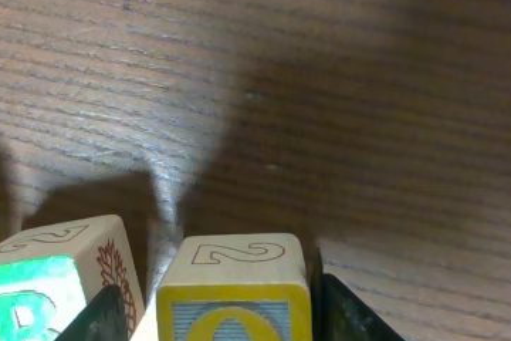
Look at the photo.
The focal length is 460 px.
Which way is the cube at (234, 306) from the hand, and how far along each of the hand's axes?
0.5 cm to the right, 1.0 cm up and 0.6 cm back.
